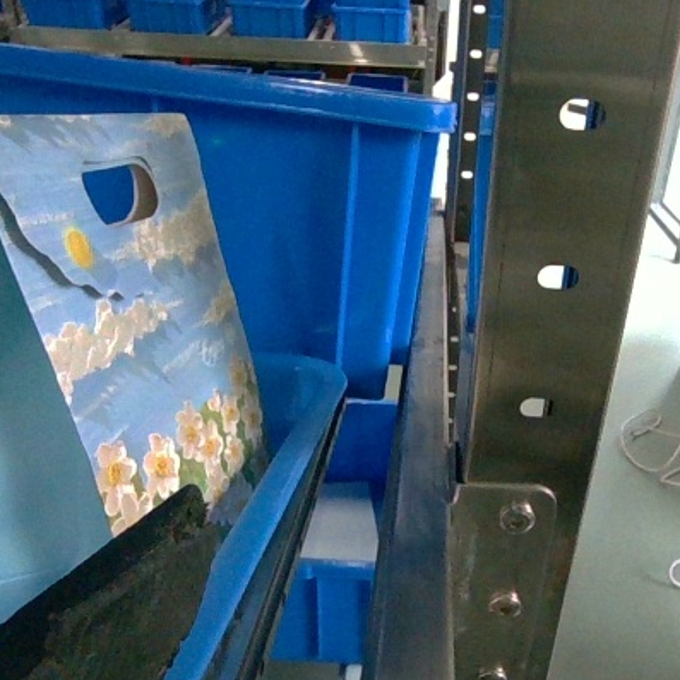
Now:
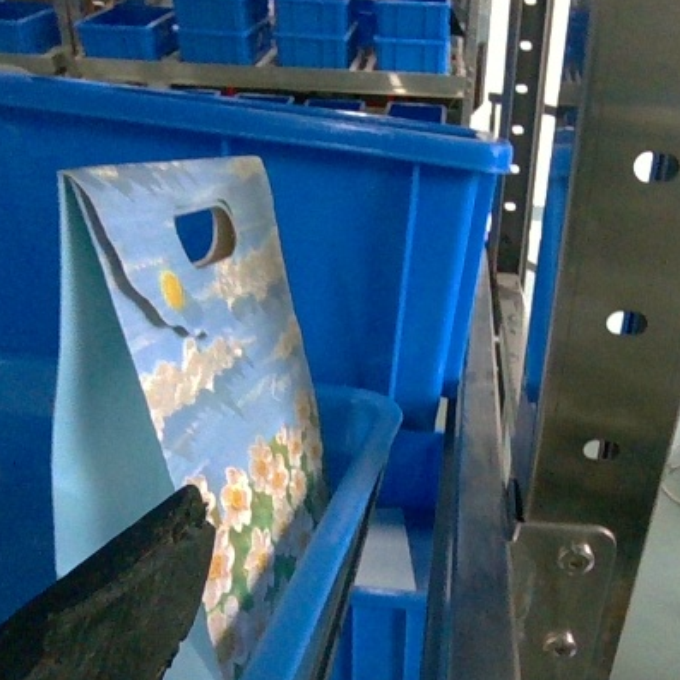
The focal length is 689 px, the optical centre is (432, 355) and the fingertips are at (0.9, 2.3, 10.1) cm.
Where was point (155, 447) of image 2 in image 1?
[64, 412]
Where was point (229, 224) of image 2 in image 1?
[149, 183]
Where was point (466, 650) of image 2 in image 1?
[402, 610]
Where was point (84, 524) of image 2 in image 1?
out of view
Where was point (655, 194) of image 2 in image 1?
[581, 150]
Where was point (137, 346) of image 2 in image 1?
[39, 306]
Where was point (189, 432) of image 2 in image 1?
[104, 396]
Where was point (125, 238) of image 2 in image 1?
[20, 191]
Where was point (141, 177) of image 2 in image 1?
[40, 128]
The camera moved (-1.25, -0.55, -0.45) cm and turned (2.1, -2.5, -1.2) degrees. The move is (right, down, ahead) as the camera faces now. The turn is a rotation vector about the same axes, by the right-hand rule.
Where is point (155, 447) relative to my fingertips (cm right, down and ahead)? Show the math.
Match in image 1: (64, 412)
Lens distortion: small
Without the rotation = (64, 412) rotated by (-2.1, 2.5, 1.2) degrees = (99, 429)
Parallax in x = 99 - 155 = -56 px
Pixels from centre = 99 - 432 = -333 px
Depth = (focal length * move right - pixels from centre * move ahead) / parallax = (689 * (-1.25) - (-333) * (-0.45)) / (-56) = (-861.25 - 149.85) / (-56) = -1011.1 / (-56) = 18.1 cm
Right of the camera = (x - centre x) * depth / focal length = (155 - 432) * 18.1 / 689 = -7.3 cm
Down from the camera = (y - centre y) * depth / focal length = (447 - 355) * 18.1 / 689 = 2.4 cm
Offset = (right, down, depth) - fingertips = (-7.3, 2.4, 18.1) - (0.9, 2.3, 10.1) = (-8.2, 0.1, 8.0) cm
If I closed now, would that point be between the fingertips? no
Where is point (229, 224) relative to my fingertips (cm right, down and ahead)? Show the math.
Match in image 1: (149, 183)
Lens distortion: small
Without the rotation = (149, 183) rotated by (-2.1, 2.5, 1.2) degrees = (189, 207)
Parallax in x = 189 - 229 = -40 px
Pixels from centre = 189 - 432 = -243 px
Depth = (focal length * move right - pixels from centre * move ahead) / parallax = (689 * (-1.25) - (-243) * (-0.45)) / (-40) = (-861.25 - 109.35) / (-40) = -970.6 / (-40) = 24.3 cm
Right of the camera = (x - centre x) * depth / focal length = (229 - 432) * 24.3 / 689 = -7.2 cm
Down from the camera = (y - centre y) * depth / focal length = (224 - 355) * 24.3 / 689 = -4.6 cm
Offset = (right, down, depth) - fingertips = (-7.2, -4.6, 24.3) - (0.9, 2.3, 10.1) = (-8.1, -6.9, 14.2) cm
If I closed now, would that point be between the fingertips? no
